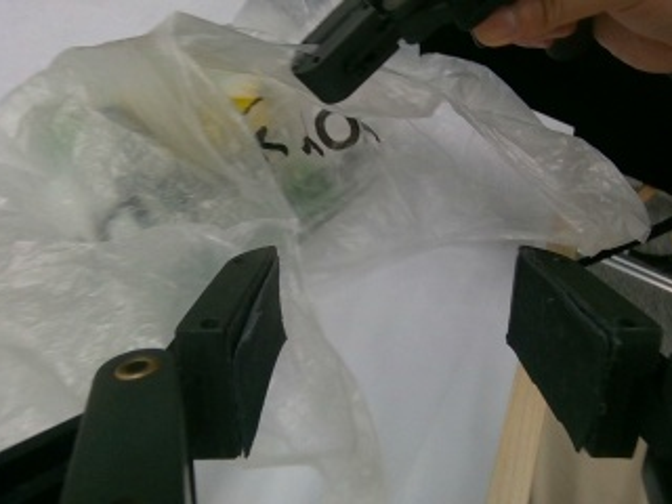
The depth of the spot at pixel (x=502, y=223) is 30.8 cm.
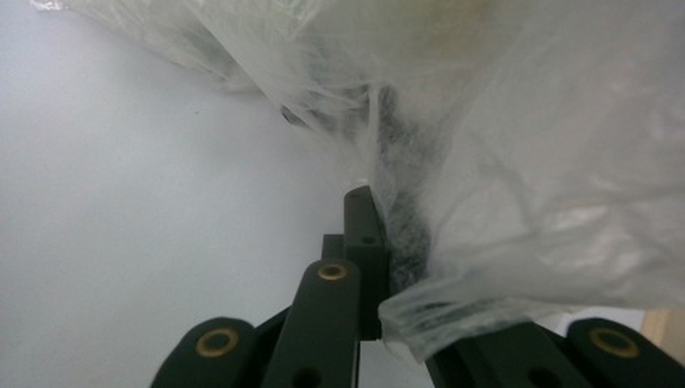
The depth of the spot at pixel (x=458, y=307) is 6.7 cm.
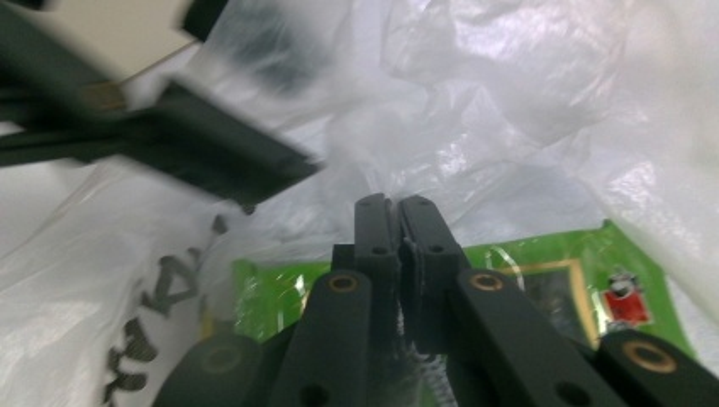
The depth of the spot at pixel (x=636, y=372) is 5.0 cm.
